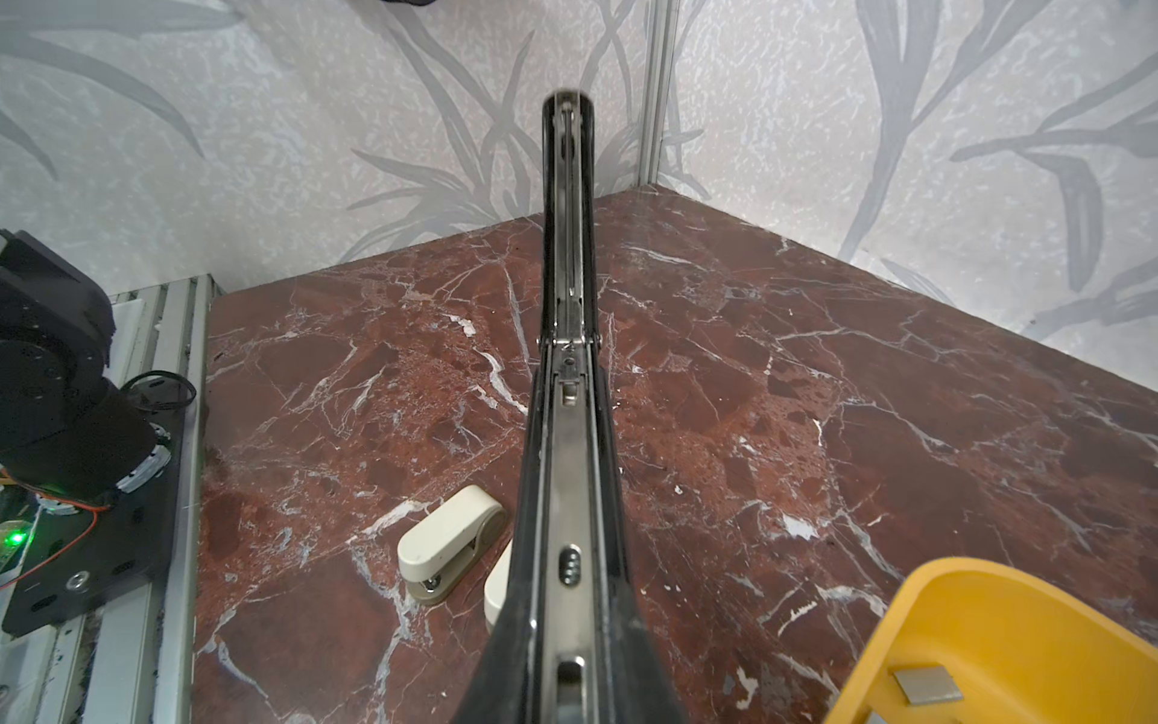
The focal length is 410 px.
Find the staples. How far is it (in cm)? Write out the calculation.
Pixel: (927, 686)
Edges: (901, 688), (955, 682)
Size in the image = √((955 − 901)² + (688 − 682)²) = 54 px
Actual size ≈ 2.7 cm
Depth = focal length × actual size ÷ size in the image = 410 × 2.7 ÷ 54 = 20.5 cm
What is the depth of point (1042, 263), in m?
0.418
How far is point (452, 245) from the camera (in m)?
0.584
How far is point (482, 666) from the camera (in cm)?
6.3
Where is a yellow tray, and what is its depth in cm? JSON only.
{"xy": [977, 626], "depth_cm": 19.5}
